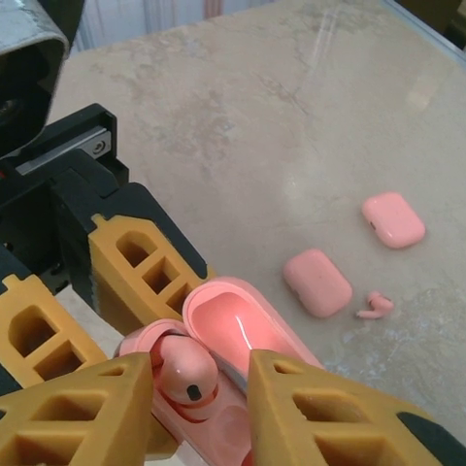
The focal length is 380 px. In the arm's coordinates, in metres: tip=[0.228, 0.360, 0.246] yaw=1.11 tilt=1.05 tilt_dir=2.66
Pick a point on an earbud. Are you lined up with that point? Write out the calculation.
Earbud: pixel (187, 374)
Going straight down, the gripper lands at: (200, 371)
Offset right in the image ~ -0.003 m
Offset up in the image ~ 0.000 m
Image right, in the arm's axes = (cos(yaw), sin(yaw)) = (cos(1.11), sin(1.11)) = (0.445, 0.896)
Image up, in the arm's axes = (-sin(yaw), cos(yaw)) = (-0.896, 0.445)
Move = offset right * image right + offset up * image up = -0.003 * (0.445, 0.896) + 0.000 * (-0.896, 0.445) = (-0.001, -0.003) m
Target = tip + move = (0.228, 0.360) + (-0.001, -0.003) = (0.227, 0.357) m
Distance to move = sqrt((-0.001)**2 + (-0.003)**2) = 0.003 m
Lined up (within 0.02 m)? 0.003 < 0.02, so yes
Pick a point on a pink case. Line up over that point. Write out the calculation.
Pink case: pixel (392, 218)
Going straight down, the gripper lands at: (200, 371)
Offset right in the image ~ 0.192 m
Offset up in the image ~ 0.190 m
Image right, in the arm's axes = (cos(yaw), sin(yaw)) = (cos(1.11), sin(1.11)) = (0.445, 0.896)
Image up, in the arm's axes = (-sin(yaw), cos(yaw)) = (-0.896, 0.445)
Move = offset right * image right + offset up * image up = 0.192 * (0.445, 0.896) + 0.190 * (-0.896, 0.445) = (-0.085, 0.257) m
Target = tip + move = (0.228, 0.360) + (-0.085, 0.257) = (0.143, 0.617) m
Distance to move = sqrt((-0.085)**2 + 0.257**2) = 0.271 m
Lined up before the move (within 0.02 m)? 0.271 >= 0.02, so no
